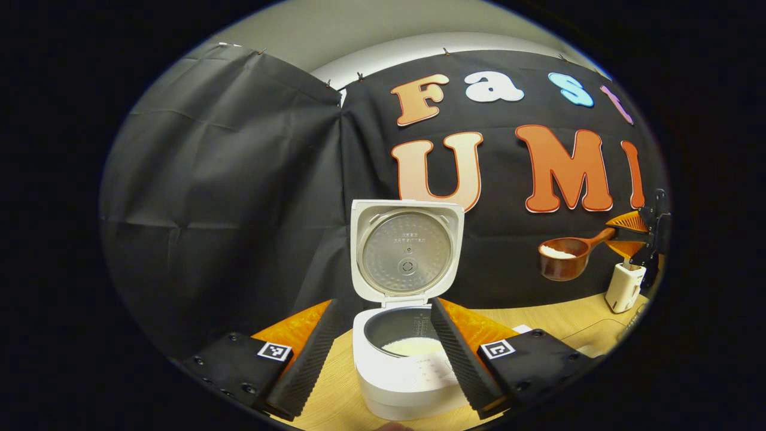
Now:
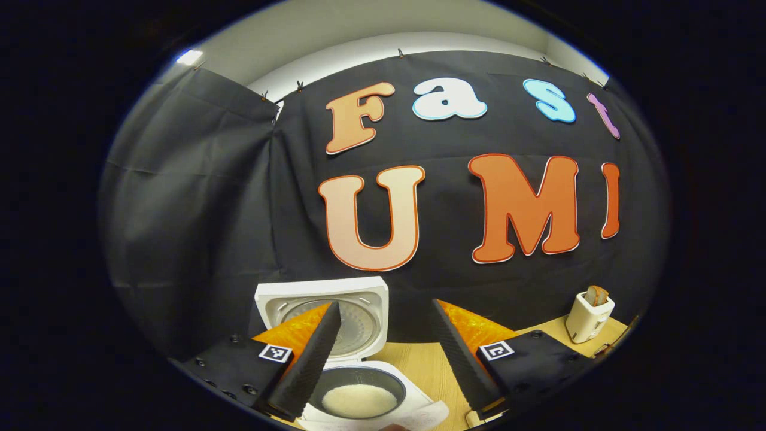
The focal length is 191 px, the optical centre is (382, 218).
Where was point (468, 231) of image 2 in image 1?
[520, 183]
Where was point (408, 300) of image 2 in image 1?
[469, 248]
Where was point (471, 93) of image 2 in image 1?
[510, 82]
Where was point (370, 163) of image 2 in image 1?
[436, 131]
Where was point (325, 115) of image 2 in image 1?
[392, 98]
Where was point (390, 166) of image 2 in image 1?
[454, 132]
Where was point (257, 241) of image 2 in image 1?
[327, 199]
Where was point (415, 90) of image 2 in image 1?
[465, 80]
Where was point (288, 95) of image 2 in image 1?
[350, 84]
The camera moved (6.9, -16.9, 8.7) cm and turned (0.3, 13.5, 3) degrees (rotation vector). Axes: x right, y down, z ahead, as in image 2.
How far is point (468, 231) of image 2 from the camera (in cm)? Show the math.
In image 1: (520, 183)
Lens distortion: too large to triangulate
Estimated depth ≈ 44.5 cm
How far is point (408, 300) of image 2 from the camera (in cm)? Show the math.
In image 1: (469, 248)
Lens distortion: too large to triangulate
Estimated depth ≈ 51.2 cm
